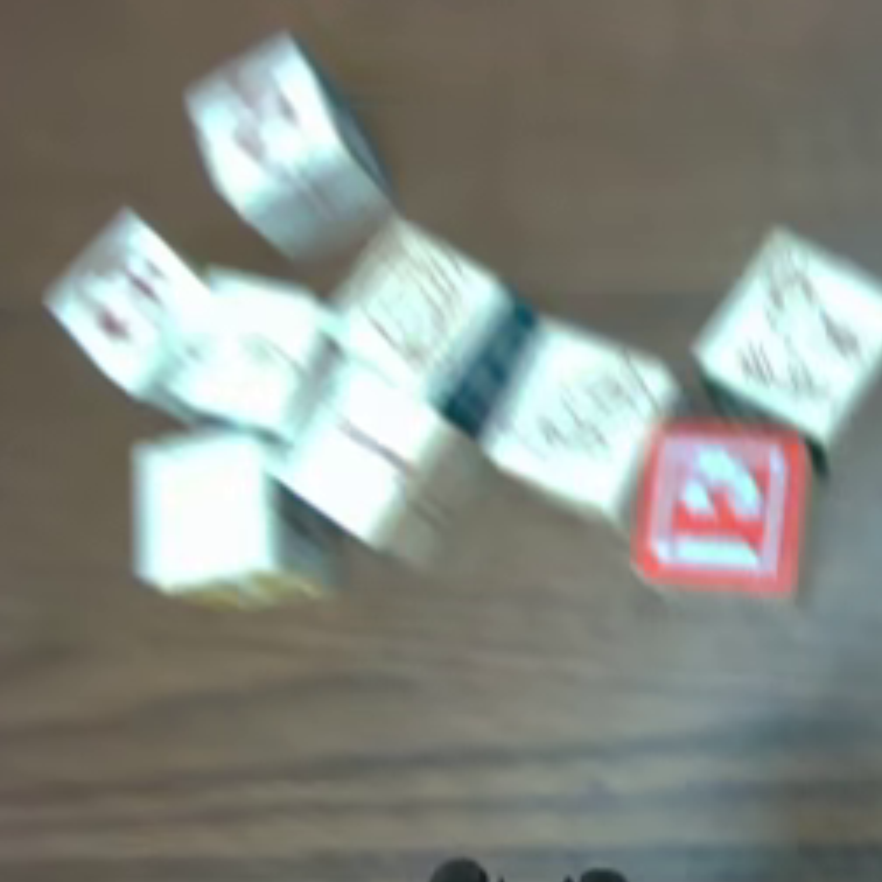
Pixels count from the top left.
width (the red-faced cube at x=719, y=526) - 3 cm
